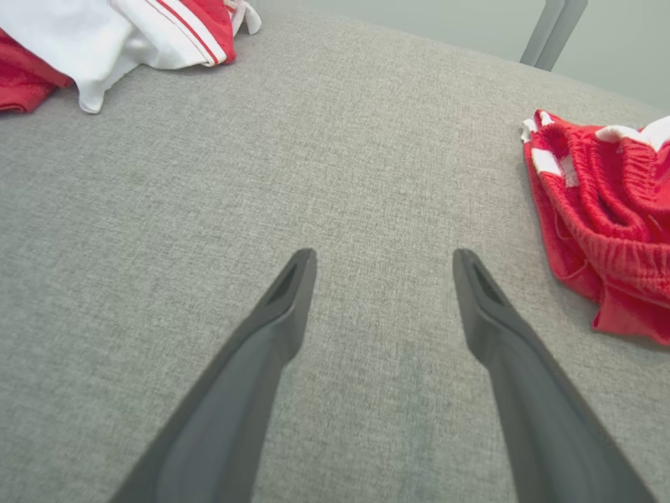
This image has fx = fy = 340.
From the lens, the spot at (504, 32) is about 22.7in away.
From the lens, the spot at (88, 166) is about 7.0in away.
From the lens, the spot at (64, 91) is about 8.5in away.
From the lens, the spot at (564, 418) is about 2.2in away.
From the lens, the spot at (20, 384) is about 5.0in away.
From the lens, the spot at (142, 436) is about 4.7in away.
